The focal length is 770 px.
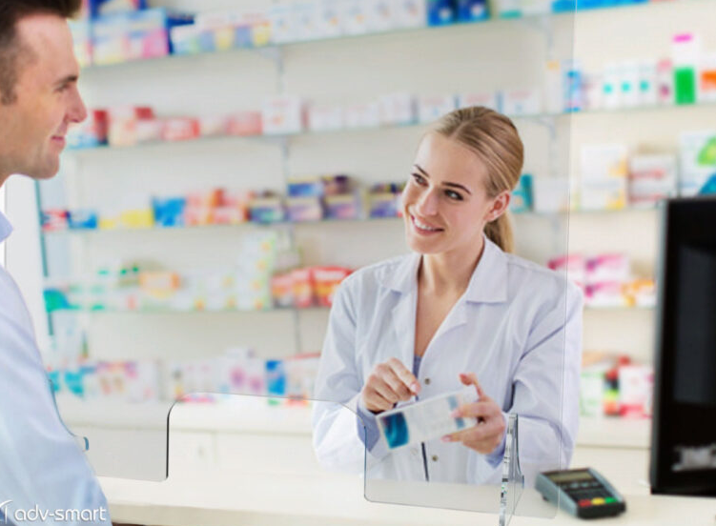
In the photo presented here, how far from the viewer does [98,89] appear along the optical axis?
2.97 feet

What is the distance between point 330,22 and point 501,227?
302mm

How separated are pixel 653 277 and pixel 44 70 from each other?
7.86 feet

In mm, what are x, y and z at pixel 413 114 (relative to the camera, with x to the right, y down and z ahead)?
(62, -166, 860)

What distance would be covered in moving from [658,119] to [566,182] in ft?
7.31

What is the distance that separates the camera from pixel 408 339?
0.88 meters

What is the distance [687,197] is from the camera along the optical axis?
1192 millimetres

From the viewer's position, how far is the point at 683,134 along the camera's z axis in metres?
2.78

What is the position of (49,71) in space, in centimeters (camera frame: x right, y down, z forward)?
(-36, -22, 89)

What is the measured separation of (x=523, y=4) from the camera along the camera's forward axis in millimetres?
815

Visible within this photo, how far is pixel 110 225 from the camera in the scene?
0.91 m

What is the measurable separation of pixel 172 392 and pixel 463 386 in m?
0.34

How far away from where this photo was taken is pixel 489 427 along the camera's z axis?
2.82 feet

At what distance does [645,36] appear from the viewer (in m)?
2.83

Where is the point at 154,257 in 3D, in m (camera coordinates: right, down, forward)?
(-0.24, -0.01, 0.91)

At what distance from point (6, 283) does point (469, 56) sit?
0.59 meters

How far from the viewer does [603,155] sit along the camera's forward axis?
9.19 feet

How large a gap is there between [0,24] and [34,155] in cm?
15
